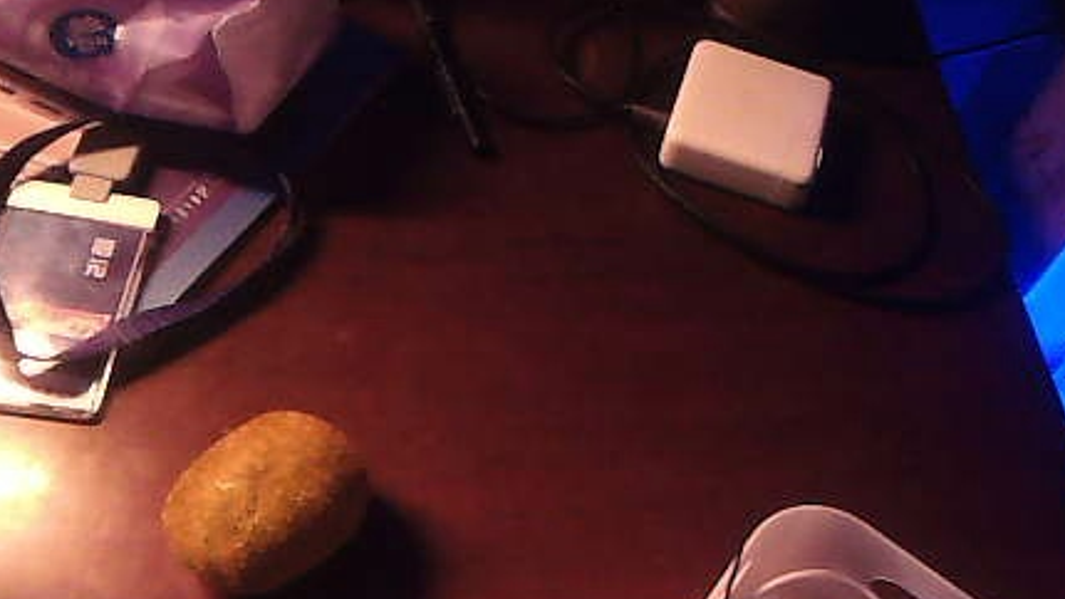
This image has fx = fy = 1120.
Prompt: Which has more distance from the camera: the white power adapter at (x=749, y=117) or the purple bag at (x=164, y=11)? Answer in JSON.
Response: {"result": "white power adapter"}

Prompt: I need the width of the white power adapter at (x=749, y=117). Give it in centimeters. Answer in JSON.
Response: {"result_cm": 7.8}

